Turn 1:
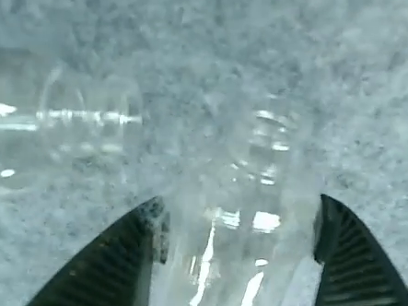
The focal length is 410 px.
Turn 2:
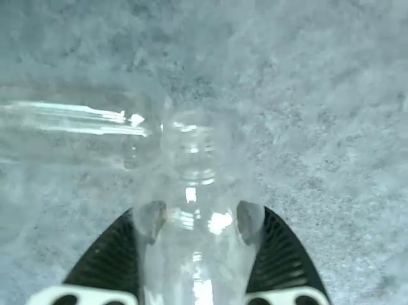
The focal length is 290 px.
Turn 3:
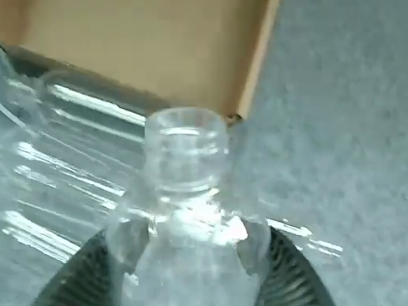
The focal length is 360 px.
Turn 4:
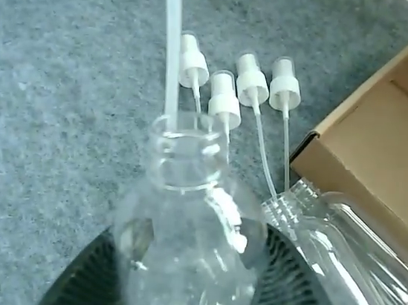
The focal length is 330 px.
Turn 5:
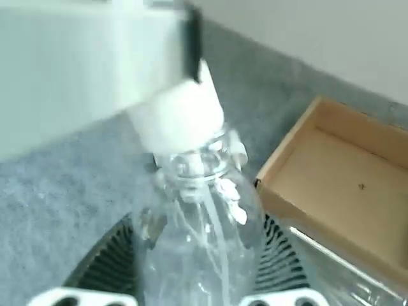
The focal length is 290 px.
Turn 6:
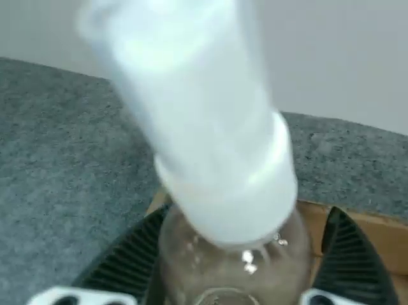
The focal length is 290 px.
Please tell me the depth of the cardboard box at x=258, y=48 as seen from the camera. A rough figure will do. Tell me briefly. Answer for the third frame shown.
The cardboard box at x=258, y=48 sits about 8 inches away.
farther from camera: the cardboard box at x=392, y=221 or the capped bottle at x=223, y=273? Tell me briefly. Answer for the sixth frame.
I think the cardboard box.
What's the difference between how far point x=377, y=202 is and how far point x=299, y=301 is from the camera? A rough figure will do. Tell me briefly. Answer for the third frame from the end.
4 inches farther.
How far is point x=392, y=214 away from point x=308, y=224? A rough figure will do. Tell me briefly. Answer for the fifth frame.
It comes to 4 inches.
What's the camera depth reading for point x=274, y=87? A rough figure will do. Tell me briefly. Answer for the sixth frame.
Somewhere near 9 inches.
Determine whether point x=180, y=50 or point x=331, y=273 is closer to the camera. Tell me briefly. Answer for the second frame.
Point x=180, y=50, it seems.
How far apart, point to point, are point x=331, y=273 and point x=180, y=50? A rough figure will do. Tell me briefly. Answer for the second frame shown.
I'd say 6 inches.
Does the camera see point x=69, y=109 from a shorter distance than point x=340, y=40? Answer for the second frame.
no
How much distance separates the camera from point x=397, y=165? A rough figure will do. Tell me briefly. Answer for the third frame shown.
Point x=397, y=165 sits about 10 inches away.
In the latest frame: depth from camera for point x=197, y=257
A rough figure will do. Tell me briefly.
Estimated at 3 inches.
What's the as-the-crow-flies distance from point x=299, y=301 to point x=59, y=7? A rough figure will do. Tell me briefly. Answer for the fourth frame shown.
Estimated: 11 inches.
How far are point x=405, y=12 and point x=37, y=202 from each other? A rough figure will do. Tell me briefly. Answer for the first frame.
Around 5 inches, point to point.
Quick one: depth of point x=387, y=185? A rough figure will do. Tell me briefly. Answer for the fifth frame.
I'd say 12 inches.
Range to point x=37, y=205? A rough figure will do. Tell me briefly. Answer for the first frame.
Depth: 6 inches.
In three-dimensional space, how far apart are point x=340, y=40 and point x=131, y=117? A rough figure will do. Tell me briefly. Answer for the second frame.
~4 inches
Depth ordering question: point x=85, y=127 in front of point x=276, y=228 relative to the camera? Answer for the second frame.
no
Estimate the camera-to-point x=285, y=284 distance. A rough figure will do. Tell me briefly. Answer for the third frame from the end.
About 4 inches from the camera.
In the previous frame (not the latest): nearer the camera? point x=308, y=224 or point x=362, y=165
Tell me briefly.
Looks like point x=308, y=224.
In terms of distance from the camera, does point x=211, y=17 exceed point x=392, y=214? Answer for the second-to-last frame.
yes
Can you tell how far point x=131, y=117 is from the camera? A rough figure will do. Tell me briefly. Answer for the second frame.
Roughly 5 inches.
